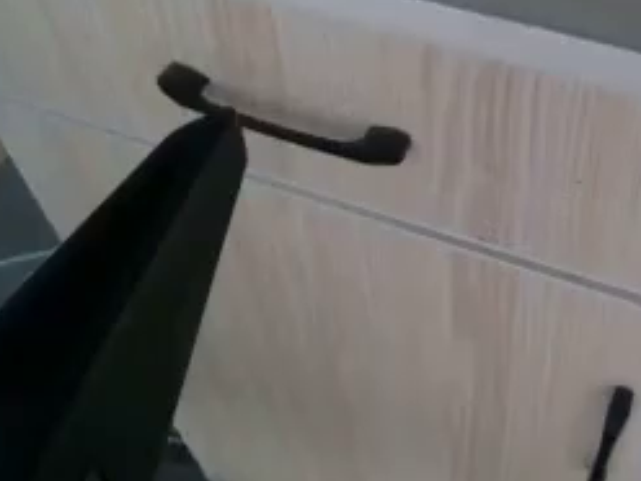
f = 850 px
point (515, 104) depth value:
13.2 inches.
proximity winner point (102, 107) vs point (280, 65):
Point (280, 65).
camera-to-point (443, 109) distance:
13.9 inches.
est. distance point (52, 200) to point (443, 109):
13.1 inches.
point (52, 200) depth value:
23.7 inches.
